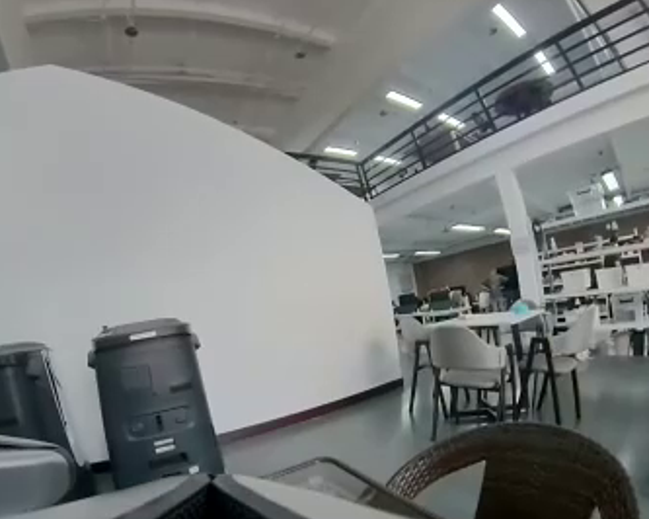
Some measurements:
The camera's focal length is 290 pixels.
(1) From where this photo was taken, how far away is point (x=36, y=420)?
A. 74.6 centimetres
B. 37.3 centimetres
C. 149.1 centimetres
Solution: A
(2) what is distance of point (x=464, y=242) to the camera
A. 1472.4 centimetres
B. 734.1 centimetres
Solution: B
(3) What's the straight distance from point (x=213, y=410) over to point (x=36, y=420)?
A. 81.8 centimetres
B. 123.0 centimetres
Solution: B
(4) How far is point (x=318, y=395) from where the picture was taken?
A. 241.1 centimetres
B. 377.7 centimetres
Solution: A
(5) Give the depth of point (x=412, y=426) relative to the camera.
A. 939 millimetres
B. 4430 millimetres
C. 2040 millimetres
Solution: C
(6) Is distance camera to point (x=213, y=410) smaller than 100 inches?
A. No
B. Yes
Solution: B
